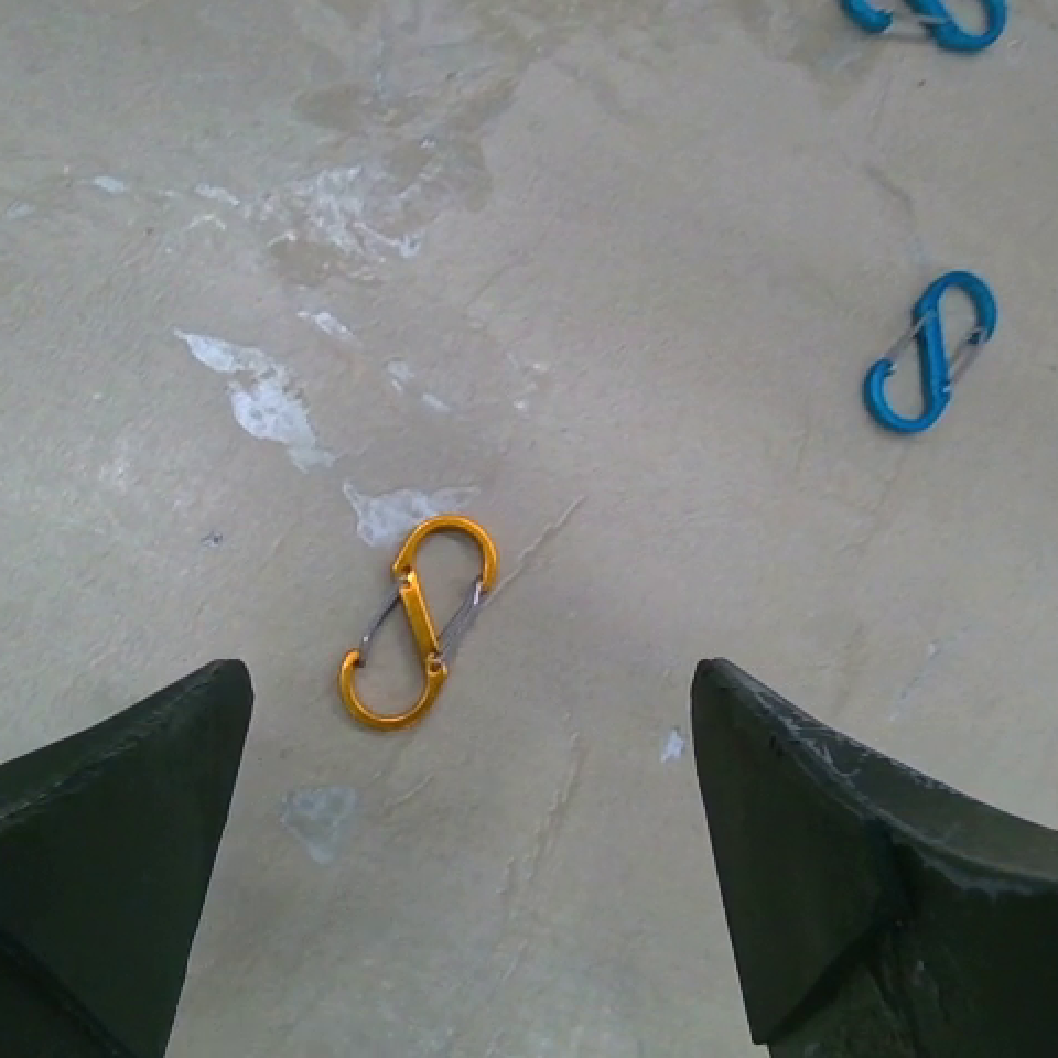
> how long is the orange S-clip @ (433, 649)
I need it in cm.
Approx. 5.1 centimetres
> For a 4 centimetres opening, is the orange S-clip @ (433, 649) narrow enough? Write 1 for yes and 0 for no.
1
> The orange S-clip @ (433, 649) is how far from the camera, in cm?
Approx. 19.5 centimetres
